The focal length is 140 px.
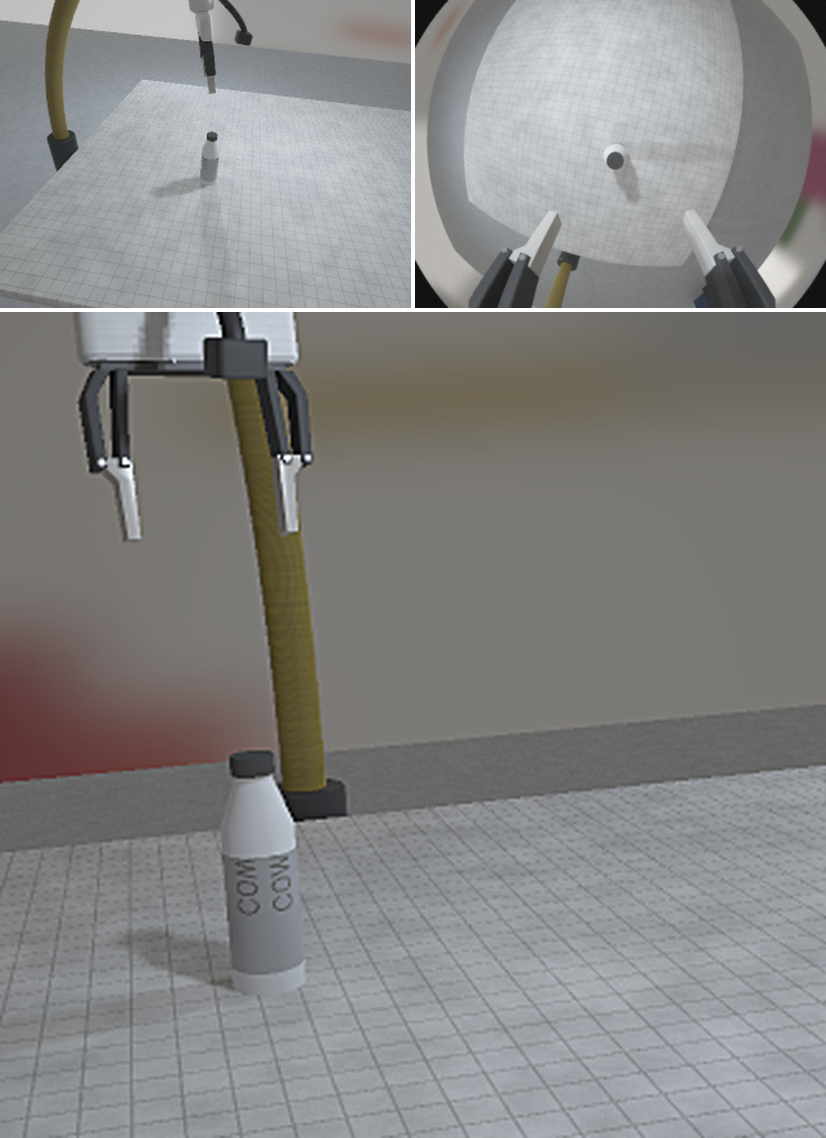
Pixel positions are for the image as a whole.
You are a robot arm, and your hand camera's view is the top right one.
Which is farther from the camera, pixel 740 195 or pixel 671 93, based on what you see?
pixel 740 195

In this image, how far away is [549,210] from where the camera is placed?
429mm

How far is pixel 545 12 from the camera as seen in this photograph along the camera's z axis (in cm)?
31.8

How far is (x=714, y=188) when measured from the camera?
426 millimetres

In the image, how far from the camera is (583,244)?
45.1 cm

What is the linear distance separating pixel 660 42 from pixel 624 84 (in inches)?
7.98

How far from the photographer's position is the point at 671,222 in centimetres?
44.0

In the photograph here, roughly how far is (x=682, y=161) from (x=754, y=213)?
6.817 feet

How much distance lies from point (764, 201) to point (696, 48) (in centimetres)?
228.9

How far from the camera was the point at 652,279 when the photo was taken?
137.8cm

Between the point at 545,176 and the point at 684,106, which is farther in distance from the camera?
the point at 545,176

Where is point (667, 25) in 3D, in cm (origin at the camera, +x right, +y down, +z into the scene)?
(16.5, -44.9, 34.2)

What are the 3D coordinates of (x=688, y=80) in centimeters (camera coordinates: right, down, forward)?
(21.2, -23.2, 37.3)

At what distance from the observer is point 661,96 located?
382mm

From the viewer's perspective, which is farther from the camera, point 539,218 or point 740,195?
point 740,195

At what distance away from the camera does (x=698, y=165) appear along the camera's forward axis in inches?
16.24

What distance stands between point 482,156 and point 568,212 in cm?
44.1
